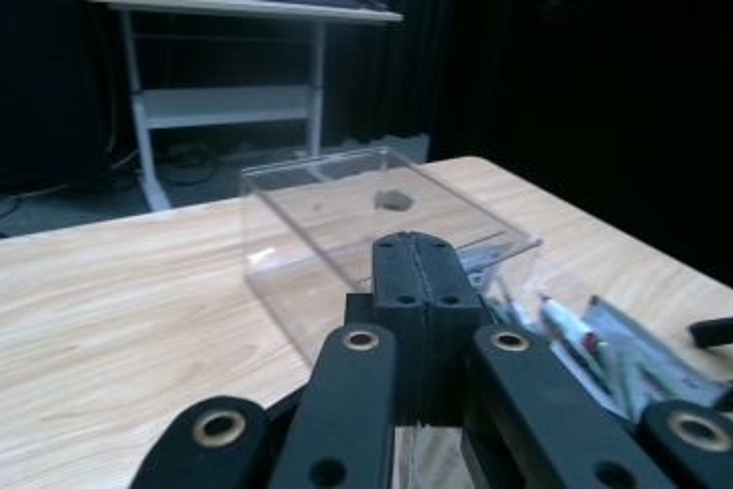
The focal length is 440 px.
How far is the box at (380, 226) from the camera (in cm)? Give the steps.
Actual size ~ 20.4 cm
Edges: (246, 279), (460, 195)
Size in the image = sqrt((460 - 246)**2 + (279 - 195)**2) = 230 px
Depth = focal length * actual size / size in the image = 440 * 20.4 / 230 = 39.0 cm
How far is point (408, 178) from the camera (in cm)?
41.8
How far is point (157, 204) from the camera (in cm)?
159.2
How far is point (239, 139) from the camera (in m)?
2.153
